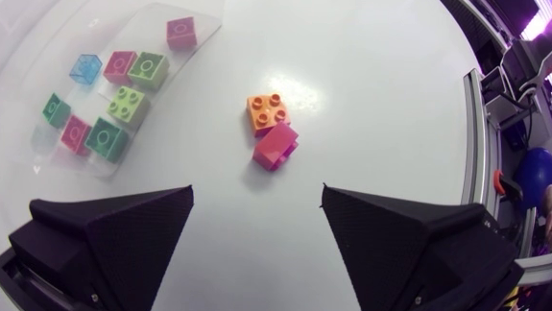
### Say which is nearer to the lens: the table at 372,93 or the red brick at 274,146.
The red brick.

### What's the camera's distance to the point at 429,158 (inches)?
8.9 in.

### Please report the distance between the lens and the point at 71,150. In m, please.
0.138 m.

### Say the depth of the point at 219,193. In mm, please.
180 mm.

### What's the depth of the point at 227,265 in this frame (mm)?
166 mm.

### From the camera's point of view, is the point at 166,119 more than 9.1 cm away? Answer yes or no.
Yes.

